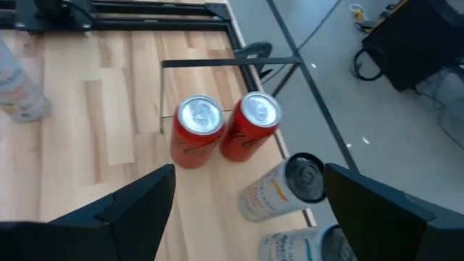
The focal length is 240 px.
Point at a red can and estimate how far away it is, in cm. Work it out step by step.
Position in the image: (257, 115)
Opposite edges: (233, 112), (264, 141)
Size in the image = sqrt((264 - 233)**2 + (141 - 112)**2) = 42 px
Actual size ~ 5.7 cm
Distance from the camera = focal length * actual size / size in the image = 240 * 5.7 / 42 = 32.6 cm
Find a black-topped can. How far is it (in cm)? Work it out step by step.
Position in the image: (287, 189)
Opposite edges: (272, 169), (293, 211)
Size in the image = sqrt((293 - 272)**2 + (211 - 169)**2) = 47 px
Actual size ~ 4.9 cm
Distance from the camera = focal length * actual size / size in the image = 240 * 4.9 / 47 = 25.0 cm
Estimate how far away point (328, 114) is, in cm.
170.9
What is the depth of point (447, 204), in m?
1.628
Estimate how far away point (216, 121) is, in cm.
28.1
